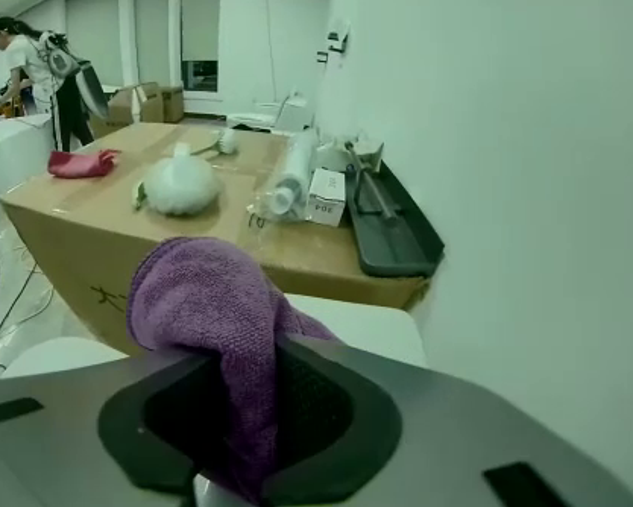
farther from lens, pixel (366, 225) or the cloth at (202, 290) = pixel (366, 225)
farther from lens, pixel (190, 14) or the white tank lid at (374, 327) = pixel (190, 14)
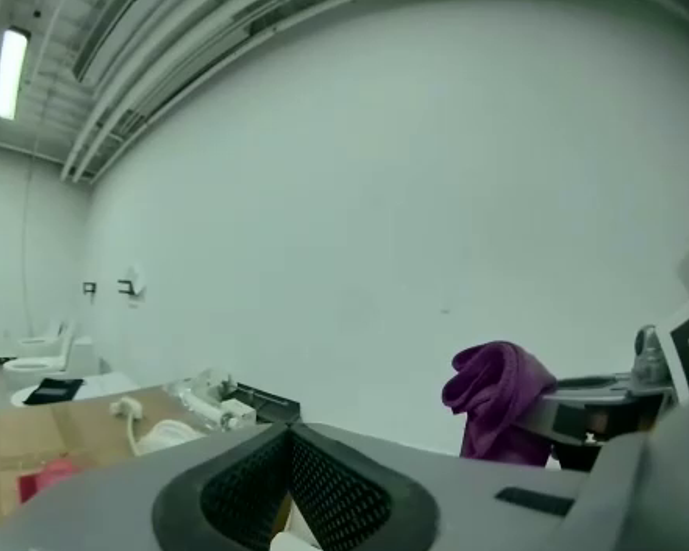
farther from lens, pixel (183, 417) or pixel (180, 347) = pixel (180, 347)
farther from lens, pixel (178, 241) or pixel (485, 211) = pixel (178, 241)
